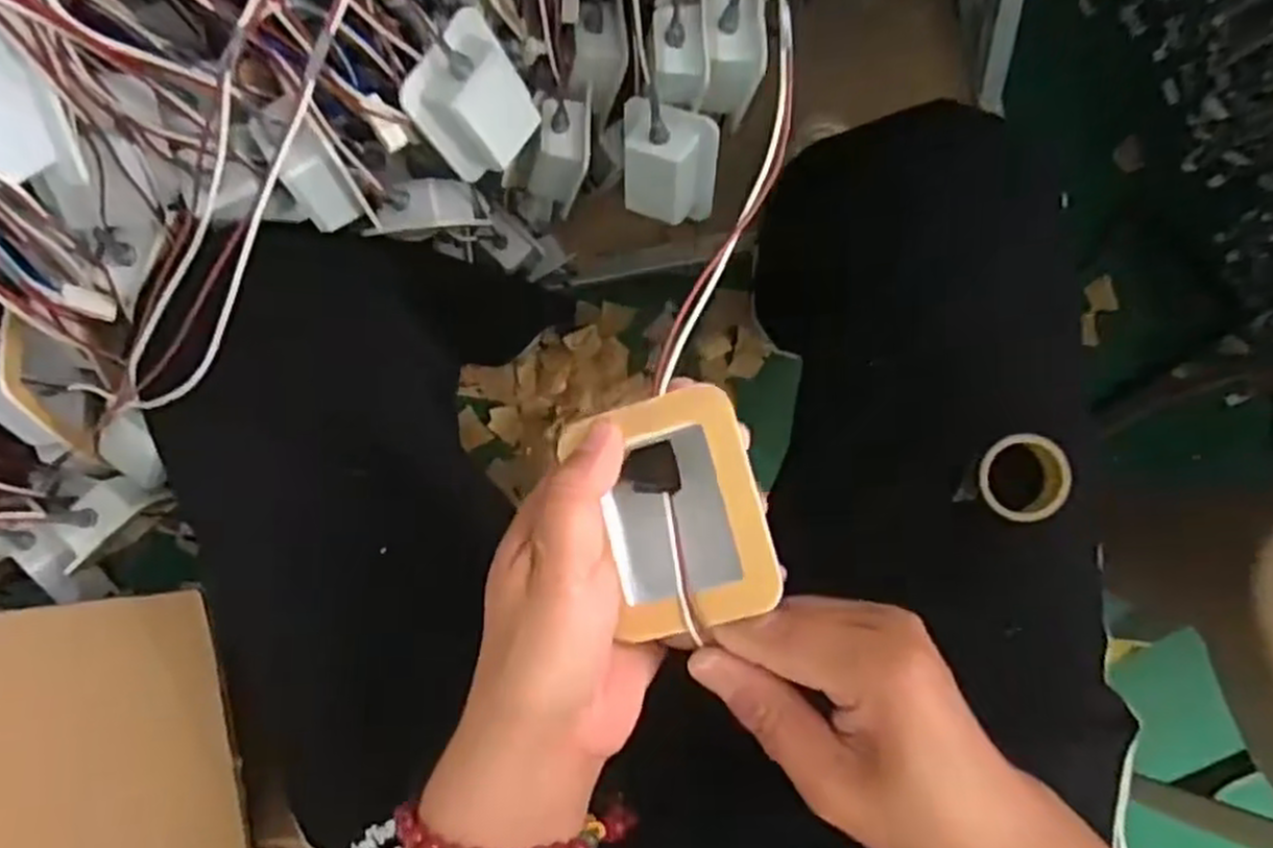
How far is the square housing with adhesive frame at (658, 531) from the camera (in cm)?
28.7
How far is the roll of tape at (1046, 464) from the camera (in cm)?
35.9
